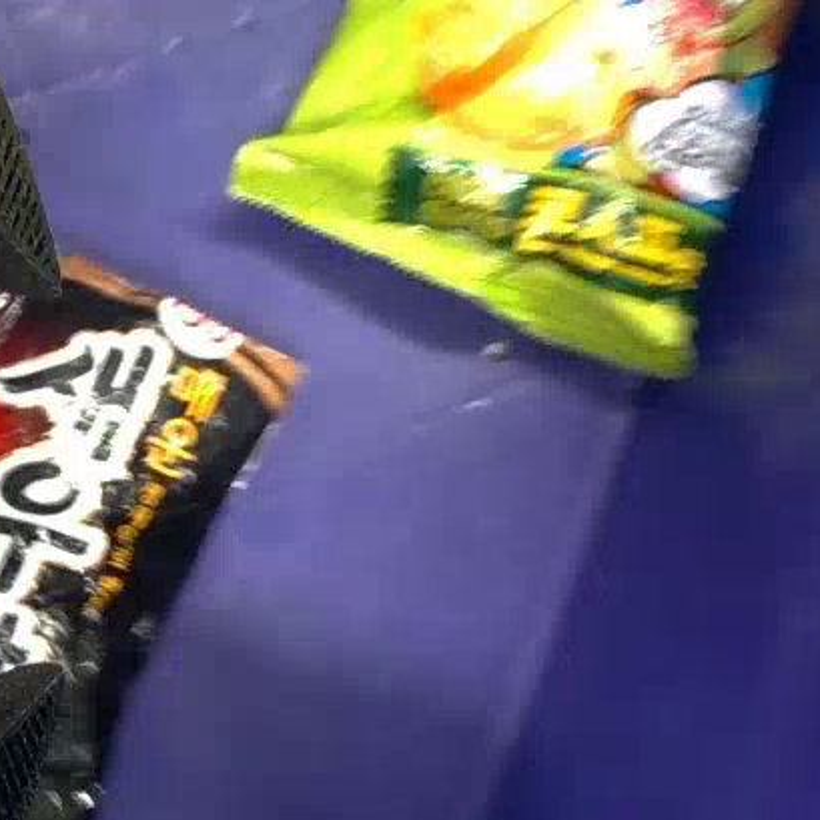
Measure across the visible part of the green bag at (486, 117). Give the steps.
Actual span ≈ 14.8 cm
Edges: (316, 66), (734, 193)
Span in the image = √((734 − 316)² + (193 − 66)²) = 437 px
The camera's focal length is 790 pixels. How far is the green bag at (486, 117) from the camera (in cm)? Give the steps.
Distance from the camera = focal length × actual span ÷ span in the image = 790 × 14.8 ÷ 437 = 26.8 cm
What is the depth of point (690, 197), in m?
0.261
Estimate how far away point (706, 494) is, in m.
0.246
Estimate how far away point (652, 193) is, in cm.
25.8
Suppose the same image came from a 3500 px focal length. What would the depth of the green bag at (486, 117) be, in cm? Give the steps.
Distance from the camera = focal length × actual span ÷ span in the image = 3500 × 14.8 ÷ 437 = 118.5 cm
